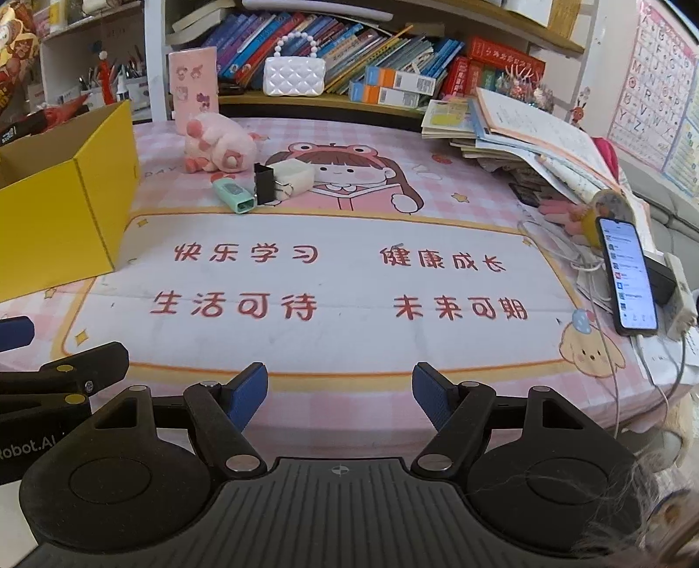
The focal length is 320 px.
Tell me which of the spot at pixel <454, 520> and the spot at <264, 184> is more distant from the lens.

The spot at <264, 184>.

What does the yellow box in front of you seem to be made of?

The yellow box seems to be made of cardboard.

Given the spot at <216, 147> and the spot at pixel <296, 131>, return the one farther from the camera.

The spot at pixel <296, 131>.

In terms of depth, which comes first from the camera: the spot at pixel <365, 512> or the mint green gadget at <233, 195>?

The spot at pixel <365, 512>.

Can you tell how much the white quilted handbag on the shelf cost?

No, I can't tell from the photo how much the white handbag cost.

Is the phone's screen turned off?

No, the phone's screen is lit up.

